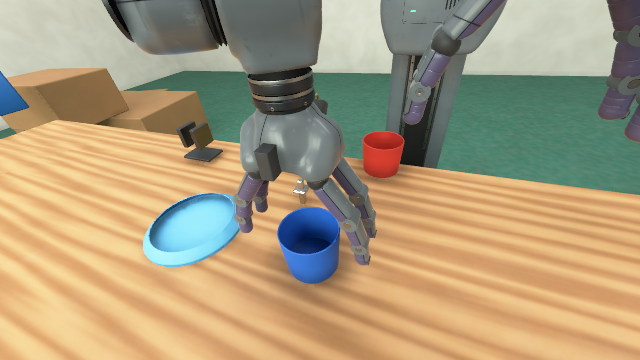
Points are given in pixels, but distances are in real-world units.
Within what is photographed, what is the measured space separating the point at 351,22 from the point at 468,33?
4.469 meters

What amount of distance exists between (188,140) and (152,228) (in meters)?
0.267

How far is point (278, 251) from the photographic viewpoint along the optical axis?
0.397 meters

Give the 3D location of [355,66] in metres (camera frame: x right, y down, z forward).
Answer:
(0.635, -2.031, 4.274)

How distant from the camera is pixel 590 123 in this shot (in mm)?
2240

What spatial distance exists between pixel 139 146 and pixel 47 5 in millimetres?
5004

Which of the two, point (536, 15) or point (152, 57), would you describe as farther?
point (152, 57)

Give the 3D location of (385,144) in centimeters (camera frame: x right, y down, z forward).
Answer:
(15.6, -8.4, 56.8)

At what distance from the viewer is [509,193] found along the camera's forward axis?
46.7 centimetres

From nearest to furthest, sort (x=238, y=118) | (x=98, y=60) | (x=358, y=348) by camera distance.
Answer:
(x=358, y=348), (x=238, y=118), (x=98, y=60)

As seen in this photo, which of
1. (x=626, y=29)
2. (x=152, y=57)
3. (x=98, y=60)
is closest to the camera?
(x=626, y=29)

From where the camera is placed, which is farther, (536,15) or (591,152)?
(536,15)

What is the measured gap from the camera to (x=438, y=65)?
0.206m

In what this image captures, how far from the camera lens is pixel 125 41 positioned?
175.83 inches

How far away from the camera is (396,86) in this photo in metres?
0.889

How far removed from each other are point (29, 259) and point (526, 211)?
887 mm

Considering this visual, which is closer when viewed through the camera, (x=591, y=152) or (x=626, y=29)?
(x=626, y=29)

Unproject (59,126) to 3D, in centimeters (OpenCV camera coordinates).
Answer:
(-104.3, -21.4, 95.6)

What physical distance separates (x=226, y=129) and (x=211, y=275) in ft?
8.659

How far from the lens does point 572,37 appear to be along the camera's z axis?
3.132m

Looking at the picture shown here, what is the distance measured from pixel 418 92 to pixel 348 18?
446.9 cm

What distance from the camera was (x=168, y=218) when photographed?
0.476m

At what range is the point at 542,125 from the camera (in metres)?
2.276
